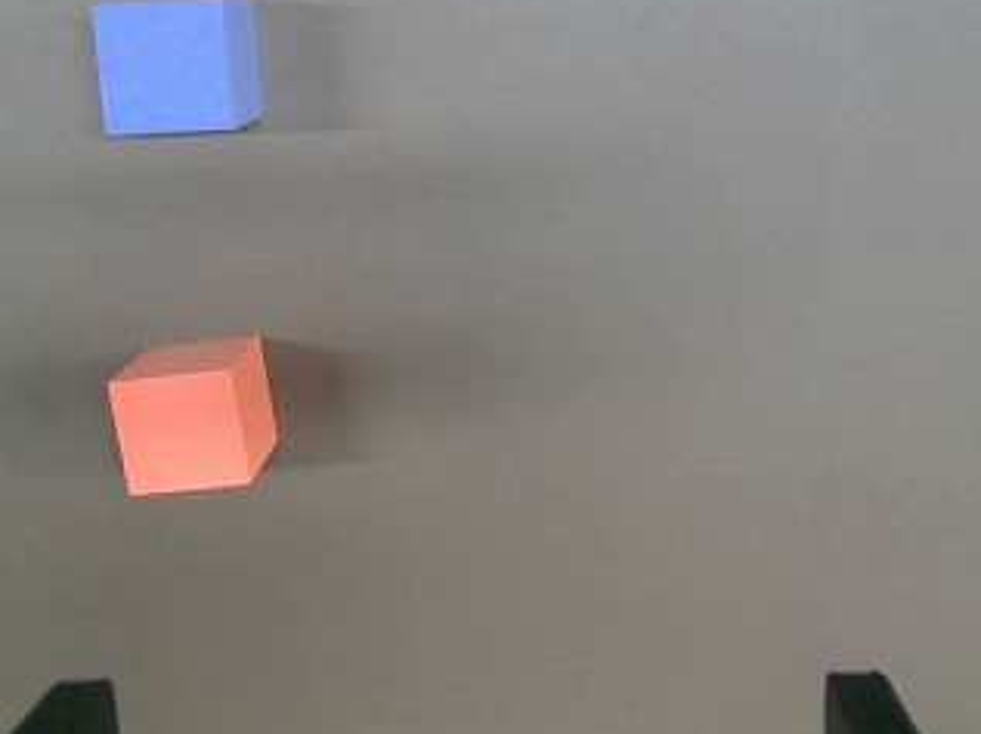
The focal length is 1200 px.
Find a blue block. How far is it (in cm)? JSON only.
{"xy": [177, 60], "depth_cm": 54.6}
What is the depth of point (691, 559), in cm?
67.3
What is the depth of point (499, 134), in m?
0.618
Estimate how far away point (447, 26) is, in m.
0.605
